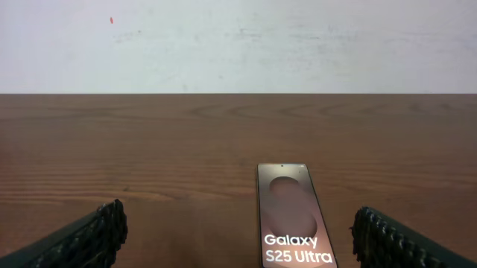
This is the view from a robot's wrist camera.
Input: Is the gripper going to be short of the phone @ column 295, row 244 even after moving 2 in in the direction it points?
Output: yep
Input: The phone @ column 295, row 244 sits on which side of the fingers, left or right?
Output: Relative to my fingers, the phone @ column 295, row 244 is on my right.
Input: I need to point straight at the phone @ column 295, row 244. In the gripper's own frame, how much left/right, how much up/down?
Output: The in-plane displacement from the gripper axis to the phone @ column 295, row 244 amounts to 2.3 in to the right and 5.8 in down.
